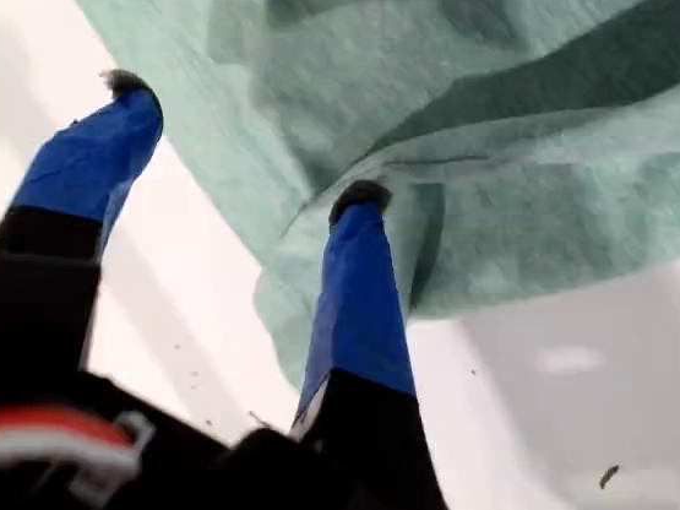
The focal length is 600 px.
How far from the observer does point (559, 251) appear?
0.554ft

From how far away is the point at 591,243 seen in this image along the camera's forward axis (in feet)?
0.55

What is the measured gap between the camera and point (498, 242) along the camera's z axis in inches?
6.79

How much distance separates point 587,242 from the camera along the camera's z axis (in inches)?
6.54
